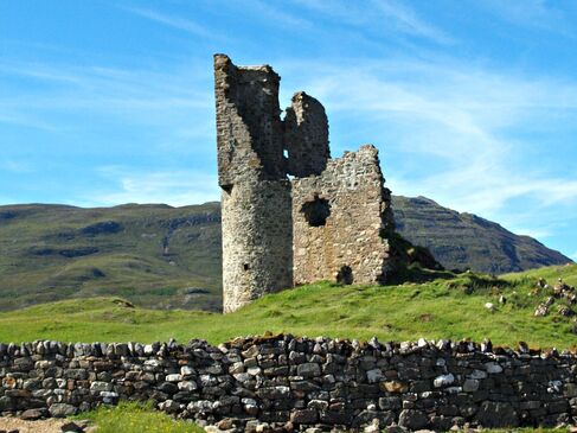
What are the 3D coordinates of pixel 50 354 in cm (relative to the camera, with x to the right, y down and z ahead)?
(-503, 291, 1997)

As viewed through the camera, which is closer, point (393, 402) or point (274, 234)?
point (393, 402)

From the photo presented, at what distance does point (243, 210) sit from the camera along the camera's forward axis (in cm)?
4610

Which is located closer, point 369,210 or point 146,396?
point 146,396

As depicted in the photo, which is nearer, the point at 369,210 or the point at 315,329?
the point at 315,329

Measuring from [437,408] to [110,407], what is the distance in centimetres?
701

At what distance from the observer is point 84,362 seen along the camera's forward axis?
1977 cm

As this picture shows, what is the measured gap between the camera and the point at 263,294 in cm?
4537

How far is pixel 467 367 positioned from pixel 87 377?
8.30m

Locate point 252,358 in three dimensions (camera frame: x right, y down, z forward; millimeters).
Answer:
(-757, 3036, 19986)

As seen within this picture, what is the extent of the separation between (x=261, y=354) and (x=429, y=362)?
375 centimetres

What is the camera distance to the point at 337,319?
1354 inches

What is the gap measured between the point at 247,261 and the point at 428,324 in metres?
15.8

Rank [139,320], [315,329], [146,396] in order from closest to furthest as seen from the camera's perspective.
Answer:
[146,396] < [315,329] < [139,320]

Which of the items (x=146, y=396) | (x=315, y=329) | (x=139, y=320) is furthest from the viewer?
(x=139, y=320)

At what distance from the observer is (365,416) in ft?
65.4

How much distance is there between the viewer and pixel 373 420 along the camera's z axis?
777 inches

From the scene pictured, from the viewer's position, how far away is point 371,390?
66.1 ft

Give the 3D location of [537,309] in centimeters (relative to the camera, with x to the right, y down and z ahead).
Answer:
(868, 323, 3226)

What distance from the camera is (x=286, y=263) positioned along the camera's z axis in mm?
45606

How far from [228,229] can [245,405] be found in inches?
1078

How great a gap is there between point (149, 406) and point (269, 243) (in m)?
26.4

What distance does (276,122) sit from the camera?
49.1 m
